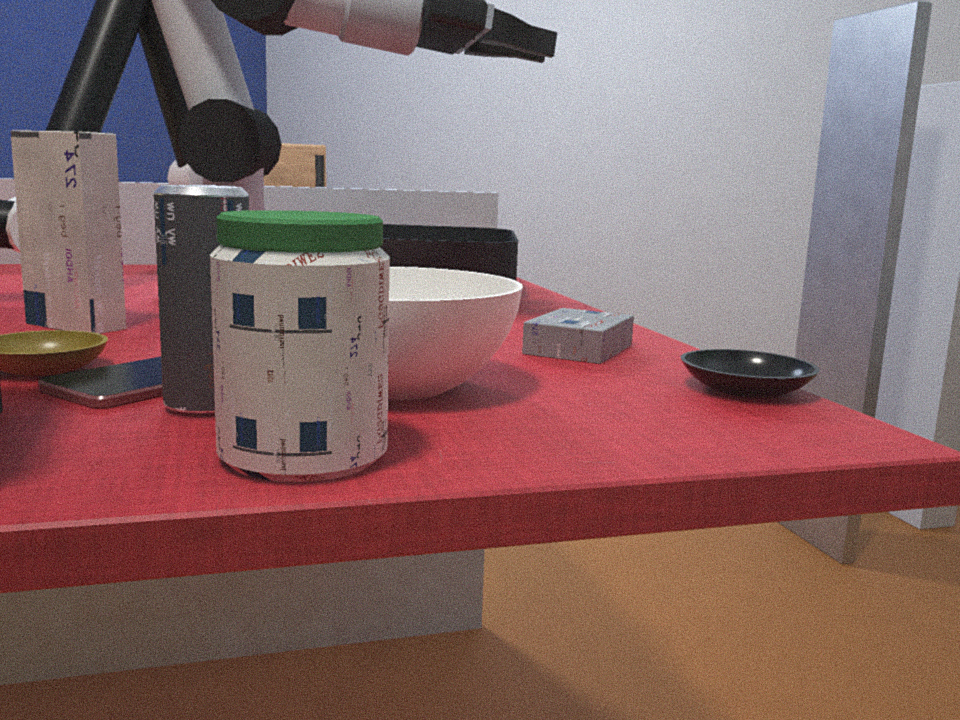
1. Calculate the distance from the box at (69, 230) to the bowl at (749, 367).
A: 12.5 cm
B: 56.5 cm
C: 26.6 cm
B
2. Give me the direct distance from point (615, 56) to the jar at (300, 343).
A: 444.9 cm
B: 221.0 cm
C: 313.5 cm
D: 155.7 cm
C
3. Tell me how far into the scene the box at (69, 230) sits, measured from the camera.
A: 150.7 cm
B: 72.3 cm
B
4. The bowl at (749, 367) — depth?
A: 45.4 cm
B: 65.7 cm
B
5. I need to know which is nearer the camera, the jar at (300, 343) or point (19, 210).
A: point (19, 210)
B: the jar at (300, 343)
B
6. Which of point (615, 56) or point (395, 410) is the shorter distance from the camera?
A: point (395, 410)
B: point (615, 56)
A
7. What's the distance to point (358, 35) from the camera position?
A: 50.7 cm
B: 105.1 cm
C: 73.0 cm
C
